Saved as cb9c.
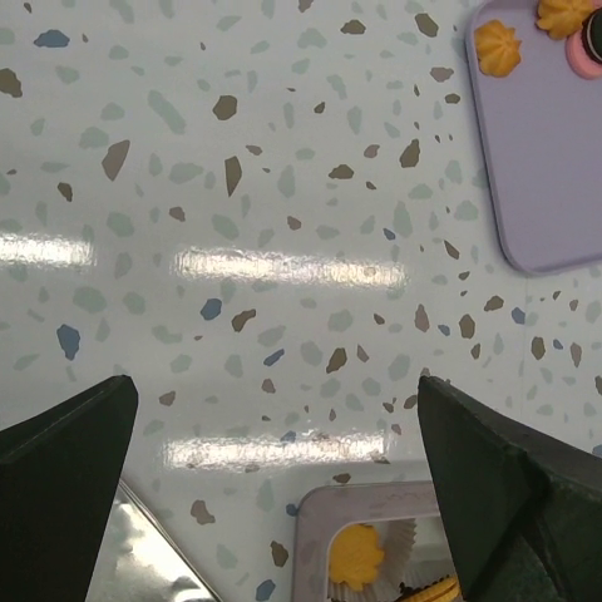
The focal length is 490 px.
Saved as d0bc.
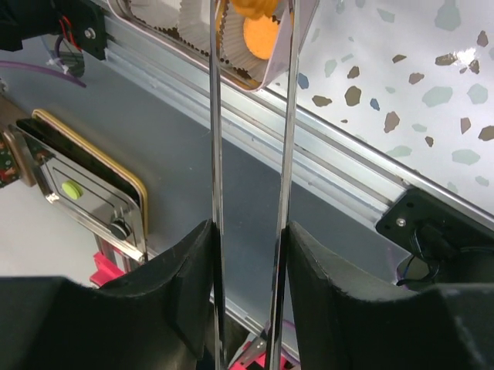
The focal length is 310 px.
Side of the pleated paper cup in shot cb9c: right.
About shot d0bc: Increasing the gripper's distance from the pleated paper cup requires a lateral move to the right.
